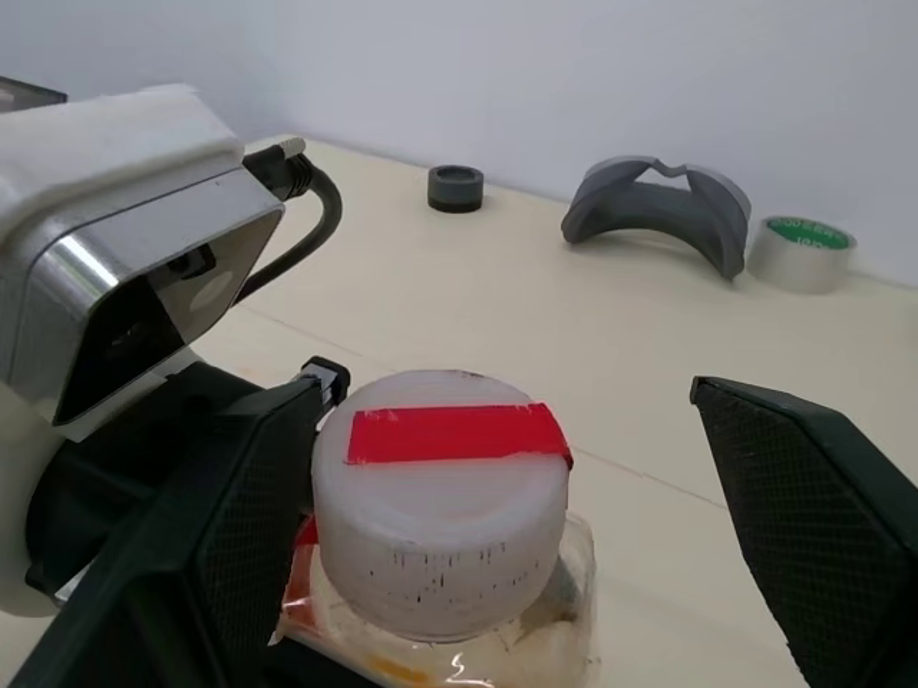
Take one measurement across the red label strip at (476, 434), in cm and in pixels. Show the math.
Actual size ≈ 3.5 cm
Endpoints: (352, 433), (563, 435)
Size in the image = √((563 - 352)² + (435 - 433)²) = 211 px
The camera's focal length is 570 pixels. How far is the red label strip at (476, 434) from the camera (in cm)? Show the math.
Depth = focal length · actual size / size in the image = 570 · 3.5 / 211 = 9.5 cm
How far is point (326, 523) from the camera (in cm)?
8.6
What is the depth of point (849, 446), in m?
0.069
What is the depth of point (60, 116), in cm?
8.0
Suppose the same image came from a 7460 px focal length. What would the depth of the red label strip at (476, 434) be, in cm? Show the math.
Depth = focal length · actual size / size in the image = 7460 · 3.5 / 211 = 123.7 cm
